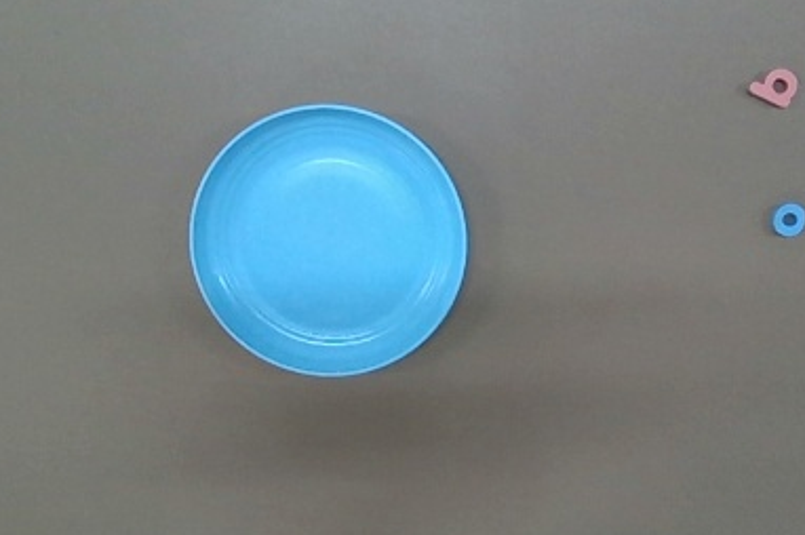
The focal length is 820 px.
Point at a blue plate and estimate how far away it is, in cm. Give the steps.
Pixel: (327, 224)
Edge pixels: (190, 241), (466, 241)
Apparent size = 466 - 190 = 276 px
Physical size ~ 19.8 cm
Distance = focal length * physical size / apparent size = 820 * 19.8 / 276 = 58.8 cm
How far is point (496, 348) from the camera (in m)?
0.63
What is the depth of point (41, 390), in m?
0.63
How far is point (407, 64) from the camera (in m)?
0.58
